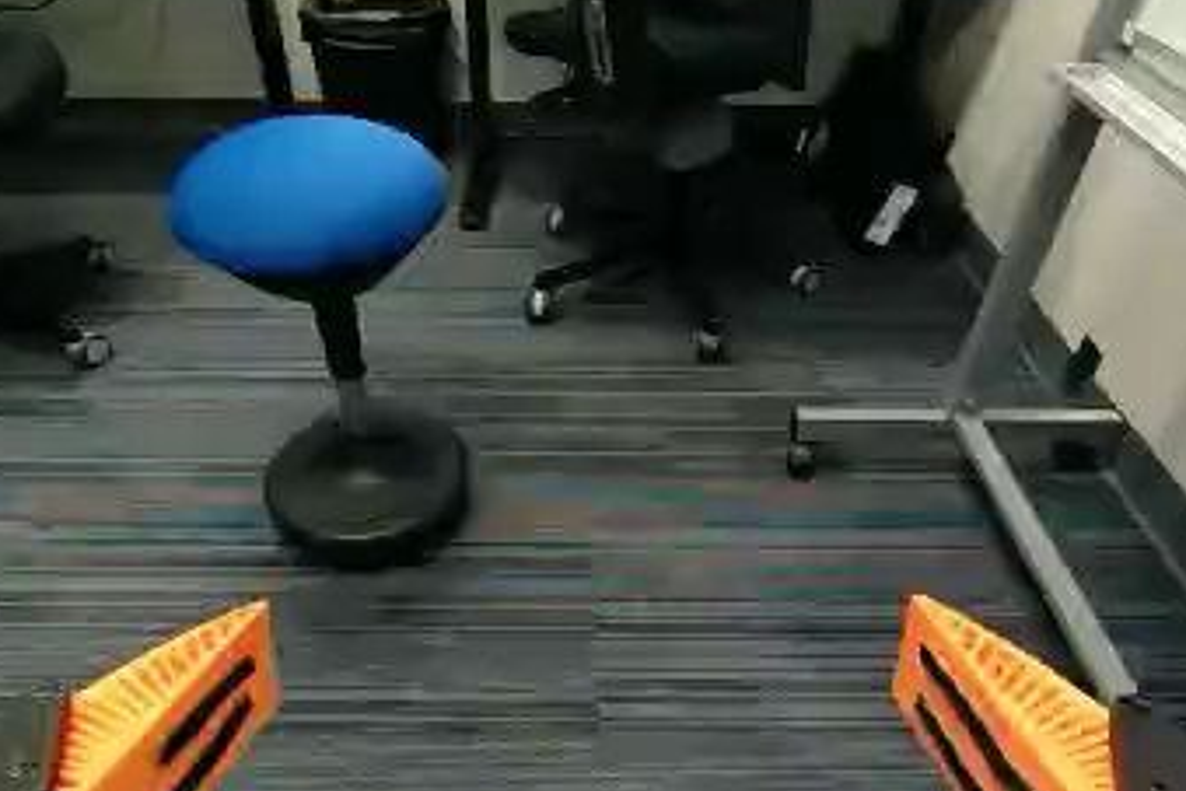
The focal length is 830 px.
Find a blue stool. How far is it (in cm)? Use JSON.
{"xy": [306, 204], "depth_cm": 92.1}
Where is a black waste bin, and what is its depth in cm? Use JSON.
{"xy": [376, 40], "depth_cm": 210.5}
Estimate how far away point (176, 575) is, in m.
1.267
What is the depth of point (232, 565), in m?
1.284
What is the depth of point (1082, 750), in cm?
12.9
